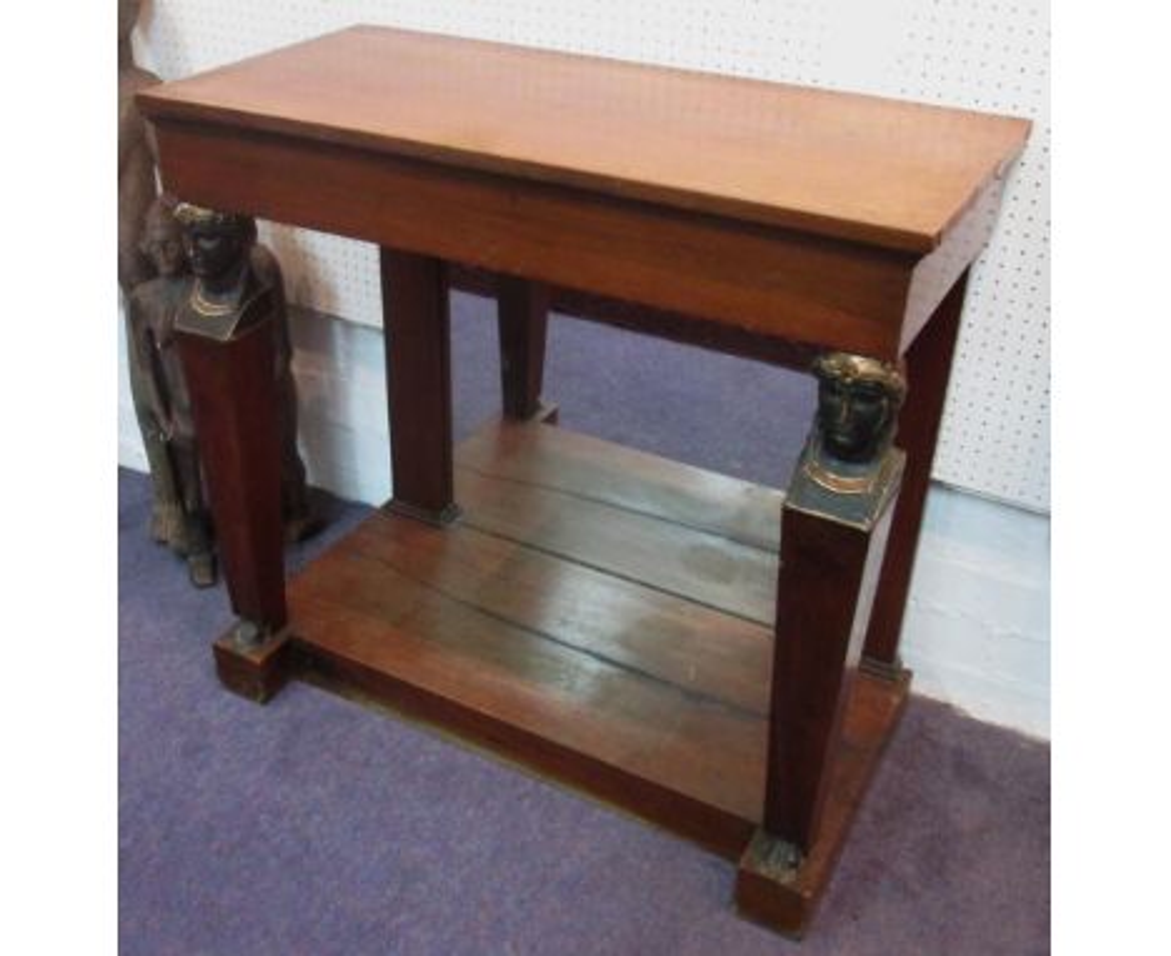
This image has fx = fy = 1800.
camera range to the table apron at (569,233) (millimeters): 1925
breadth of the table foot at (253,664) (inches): 3.2
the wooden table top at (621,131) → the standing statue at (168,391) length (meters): 0.993
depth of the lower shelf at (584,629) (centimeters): 252.7
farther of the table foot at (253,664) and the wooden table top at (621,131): table foot
